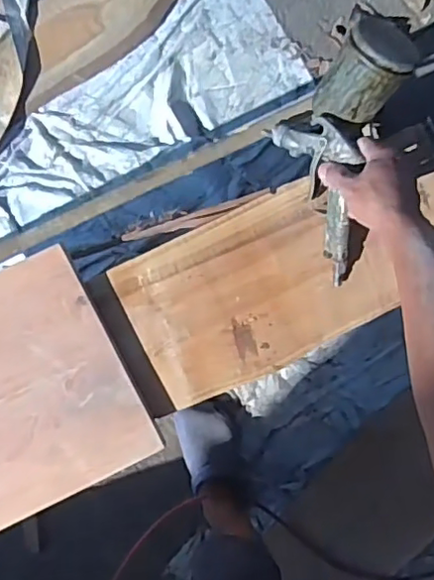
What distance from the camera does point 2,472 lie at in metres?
0.75

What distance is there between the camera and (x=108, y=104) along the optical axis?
112.5cm

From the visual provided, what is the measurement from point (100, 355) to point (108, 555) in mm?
655

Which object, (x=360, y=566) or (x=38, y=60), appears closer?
(x=38, y=60)

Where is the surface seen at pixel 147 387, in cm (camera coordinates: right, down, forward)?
(-8.7, 12.1, 75.8)

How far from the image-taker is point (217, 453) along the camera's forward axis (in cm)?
115.1

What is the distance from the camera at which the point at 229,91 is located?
3.750 ft

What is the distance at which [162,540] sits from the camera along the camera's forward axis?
125.6 cm

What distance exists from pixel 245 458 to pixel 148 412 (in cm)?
51.0

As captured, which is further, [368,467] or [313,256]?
[368,467]

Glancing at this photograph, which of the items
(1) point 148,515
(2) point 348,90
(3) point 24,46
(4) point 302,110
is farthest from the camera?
(1) point 148,515

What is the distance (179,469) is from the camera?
3.980ft

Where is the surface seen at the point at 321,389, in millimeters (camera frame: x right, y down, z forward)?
(211, 199, 1226)

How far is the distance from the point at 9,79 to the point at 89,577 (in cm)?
96.4

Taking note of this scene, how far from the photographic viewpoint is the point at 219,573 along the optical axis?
756 mm

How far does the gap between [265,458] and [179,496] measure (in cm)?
18.4

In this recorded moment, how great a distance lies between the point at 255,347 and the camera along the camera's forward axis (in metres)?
0.76

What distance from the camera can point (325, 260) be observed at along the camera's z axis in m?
0.75

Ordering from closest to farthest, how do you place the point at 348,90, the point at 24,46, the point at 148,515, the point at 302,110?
the point at 348,90 < the point at 302,110 < the point at 24,46 < the point at 148,515

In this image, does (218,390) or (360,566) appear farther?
(360,566)

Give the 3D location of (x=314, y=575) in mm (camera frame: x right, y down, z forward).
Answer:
(202, 589, 1280)

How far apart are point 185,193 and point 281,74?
0.30 meters

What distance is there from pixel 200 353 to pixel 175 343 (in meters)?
0.03
